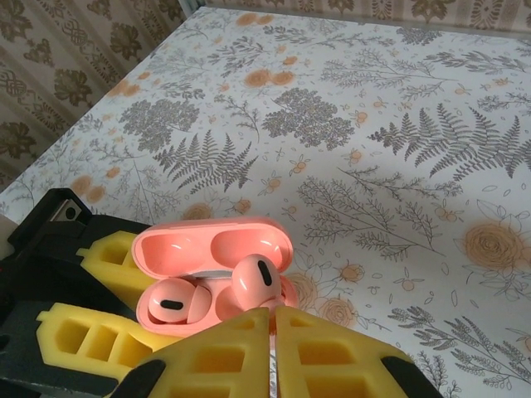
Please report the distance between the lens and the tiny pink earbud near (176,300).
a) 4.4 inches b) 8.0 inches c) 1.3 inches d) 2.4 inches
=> a) 4.4 inches
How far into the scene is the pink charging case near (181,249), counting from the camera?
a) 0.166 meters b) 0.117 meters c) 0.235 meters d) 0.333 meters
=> b) 0.117 meters
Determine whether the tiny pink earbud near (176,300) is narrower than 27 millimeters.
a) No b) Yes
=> b) Yes
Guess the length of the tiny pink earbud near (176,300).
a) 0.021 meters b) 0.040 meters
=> a) 0.021 meters
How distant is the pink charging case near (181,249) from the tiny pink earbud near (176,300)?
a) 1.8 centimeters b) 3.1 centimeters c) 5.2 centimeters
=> a) 1.8 centimeters
